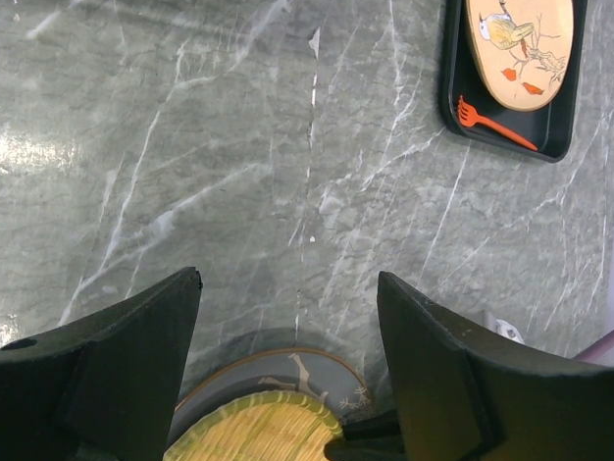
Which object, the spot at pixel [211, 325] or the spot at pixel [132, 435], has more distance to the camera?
spot at pixel [211, 325]
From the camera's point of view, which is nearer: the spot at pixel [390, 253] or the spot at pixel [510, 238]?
spot at pixel [390, 253]
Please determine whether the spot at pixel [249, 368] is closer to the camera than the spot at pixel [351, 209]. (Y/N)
Y.
